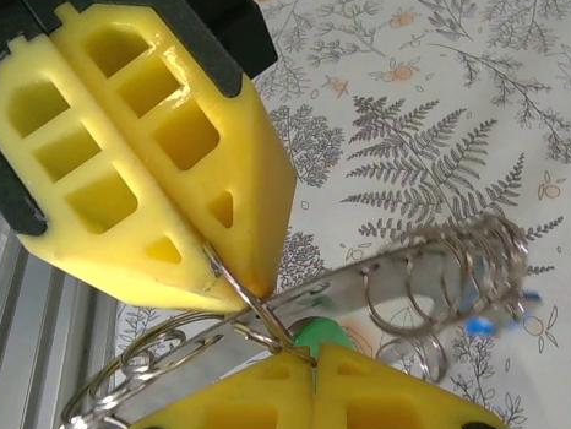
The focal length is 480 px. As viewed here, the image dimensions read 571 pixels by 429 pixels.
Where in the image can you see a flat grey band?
[333, 289]

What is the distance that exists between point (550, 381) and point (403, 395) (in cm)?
15.8

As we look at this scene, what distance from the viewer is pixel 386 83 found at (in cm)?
31.0

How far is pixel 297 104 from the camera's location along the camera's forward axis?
1.059 feet

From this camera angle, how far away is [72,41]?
9.3 centimetres

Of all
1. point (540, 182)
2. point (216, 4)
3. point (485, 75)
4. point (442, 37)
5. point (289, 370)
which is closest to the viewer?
point (289, 370)

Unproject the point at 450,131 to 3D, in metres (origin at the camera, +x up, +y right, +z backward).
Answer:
(0.049, 0.097, -0.276)

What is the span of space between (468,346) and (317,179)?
4.88 inches

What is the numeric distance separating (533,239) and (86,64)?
21.2cm

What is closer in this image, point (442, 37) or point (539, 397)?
point (539, 397)

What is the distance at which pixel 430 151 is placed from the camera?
271 mm

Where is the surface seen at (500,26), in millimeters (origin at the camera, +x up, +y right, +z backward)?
(129, 147, -313)

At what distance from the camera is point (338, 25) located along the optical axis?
359 millimetres

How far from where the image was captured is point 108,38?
9.5cm

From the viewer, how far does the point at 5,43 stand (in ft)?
0.32

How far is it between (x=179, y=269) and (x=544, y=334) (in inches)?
7.15

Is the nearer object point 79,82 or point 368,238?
point 79,82

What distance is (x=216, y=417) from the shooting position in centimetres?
7.1
